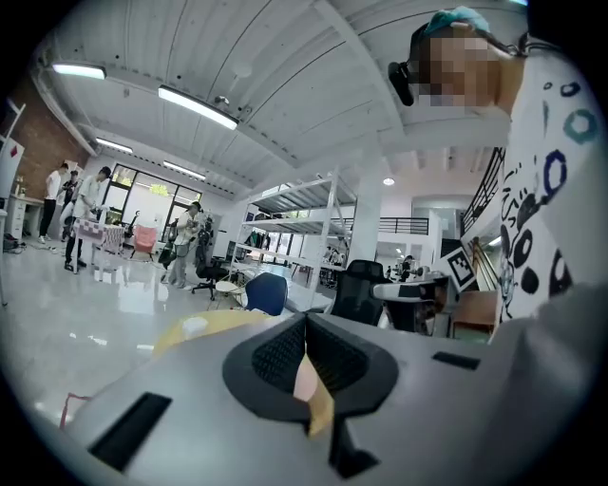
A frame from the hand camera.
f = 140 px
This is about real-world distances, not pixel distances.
[INFO] the spot at pixel (346, 135) to the spot at pixel (264, 186) straight line: 8.2 ft.
[INFO] the spot at pixel (204, 136)/the spot at pixel (431, 188) closer to camera: The spot at pixel (204, 136).
[INFO] viewer distance to the spot at pixel (346, 135): 6.1 ft.
[INFO] the spot at pixel (264, 186) distance from lens: 12.0 ft.
